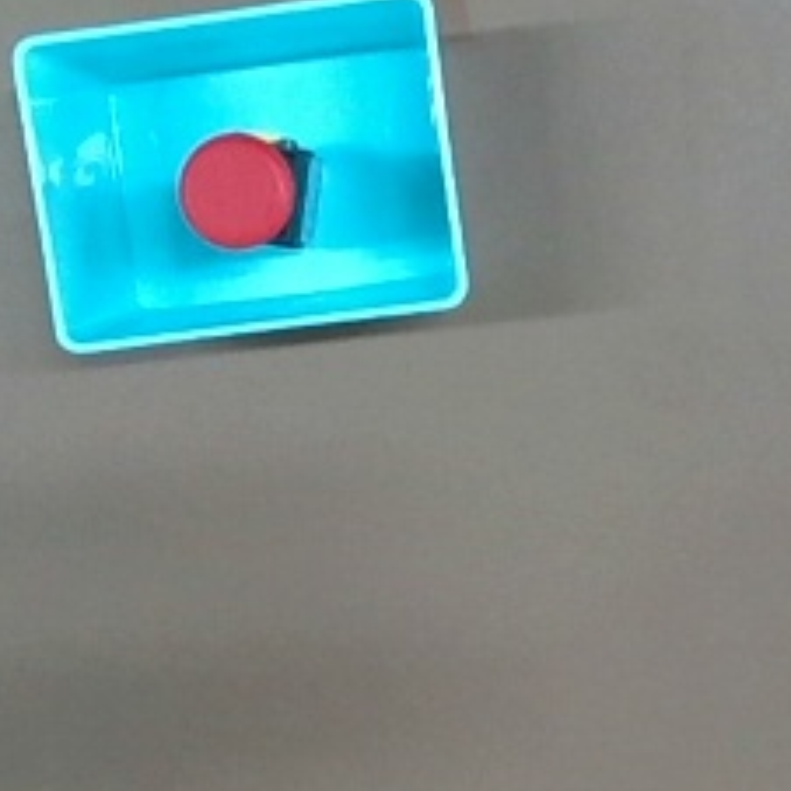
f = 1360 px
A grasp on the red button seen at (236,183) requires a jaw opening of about 3.8 cm.
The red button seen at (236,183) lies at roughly 45.0 cm from the camera.
